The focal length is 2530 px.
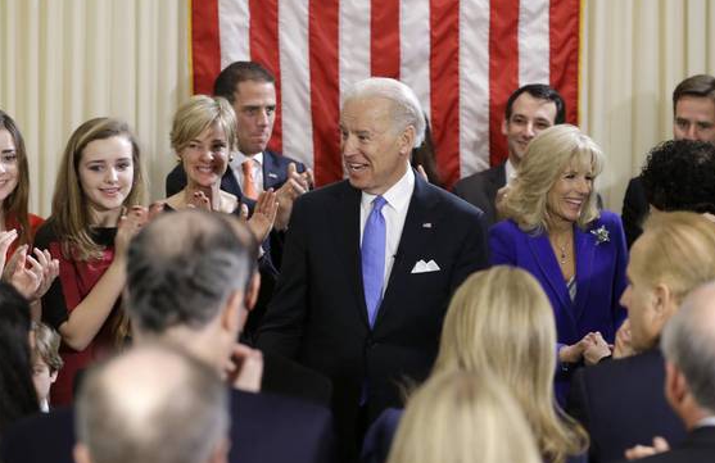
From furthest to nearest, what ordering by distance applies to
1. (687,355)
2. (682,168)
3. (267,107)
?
(267,107) > (682,168) > (687,355)

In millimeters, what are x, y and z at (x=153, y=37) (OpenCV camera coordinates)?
(-1005, -954, 12473)

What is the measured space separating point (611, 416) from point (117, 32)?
6.86 m

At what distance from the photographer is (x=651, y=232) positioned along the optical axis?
6.28 m

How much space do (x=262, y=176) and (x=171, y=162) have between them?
90cm

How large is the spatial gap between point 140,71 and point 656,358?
6737mm

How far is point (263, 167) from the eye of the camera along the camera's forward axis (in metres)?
11.8

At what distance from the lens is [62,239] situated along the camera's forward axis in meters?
9.44

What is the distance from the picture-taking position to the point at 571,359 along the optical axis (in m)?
9.00

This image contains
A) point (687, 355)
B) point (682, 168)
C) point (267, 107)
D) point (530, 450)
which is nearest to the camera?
point (530, 450)

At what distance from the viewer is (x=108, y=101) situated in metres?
12.5

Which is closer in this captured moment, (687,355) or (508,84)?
(687,355)

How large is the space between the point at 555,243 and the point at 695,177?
1442 mm

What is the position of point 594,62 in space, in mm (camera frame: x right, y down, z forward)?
(1178, -840, 12553)

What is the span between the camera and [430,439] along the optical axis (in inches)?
154

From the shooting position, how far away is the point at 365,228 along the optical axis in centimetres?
878

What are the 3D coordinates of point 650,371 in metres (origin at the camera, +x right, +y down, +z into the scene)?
(0.69, 0.33, 5.96)

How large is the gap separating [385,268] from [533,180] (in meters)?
1.28

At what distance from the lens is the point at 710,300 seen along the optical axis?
4.80 m

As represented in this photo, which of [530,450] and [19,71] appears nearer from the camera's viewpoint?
[530,450]

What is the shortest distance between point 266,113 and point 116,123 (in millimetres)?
1894

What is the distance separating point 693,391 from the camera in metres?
4.82

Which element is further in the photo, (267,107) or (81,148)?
(267,107)
